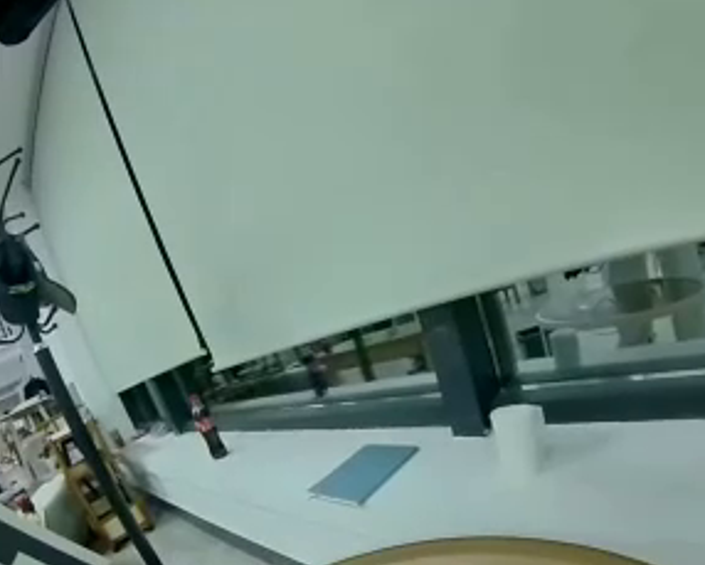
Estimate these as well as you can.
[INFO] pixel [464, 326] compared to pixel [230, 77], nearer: pixel [464, 326]
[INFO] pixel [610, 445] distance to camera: 536 mm
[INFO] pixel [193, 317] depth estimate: 1260 mm
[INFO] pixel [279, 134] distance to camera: 816 mm
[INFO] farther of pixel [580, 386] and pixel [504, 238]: pixel [580, 386]
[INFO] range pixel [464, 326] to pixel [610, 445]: 338 mm
